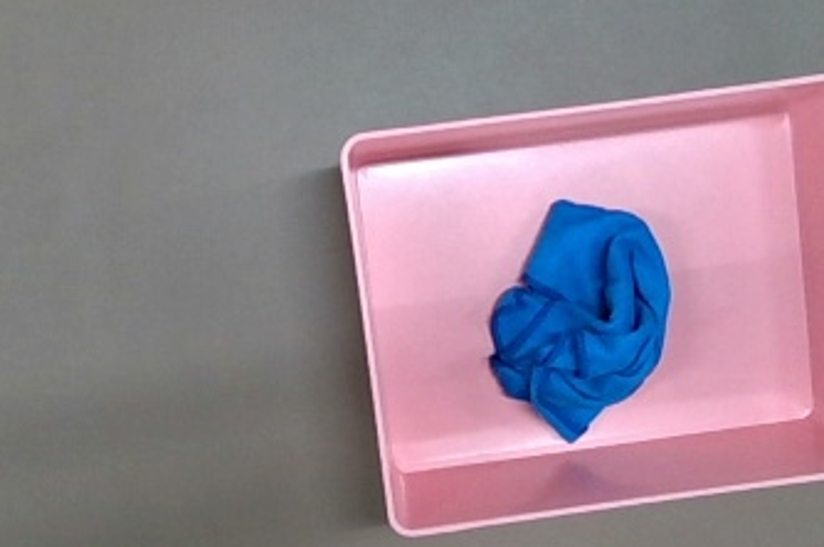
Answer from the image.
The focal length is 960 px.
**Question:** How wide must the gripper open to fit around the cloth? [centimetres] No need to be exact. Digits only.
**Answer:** 10

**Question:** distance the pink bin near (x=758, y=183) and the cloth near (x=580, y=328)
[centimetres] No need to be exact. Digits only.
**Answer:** 17

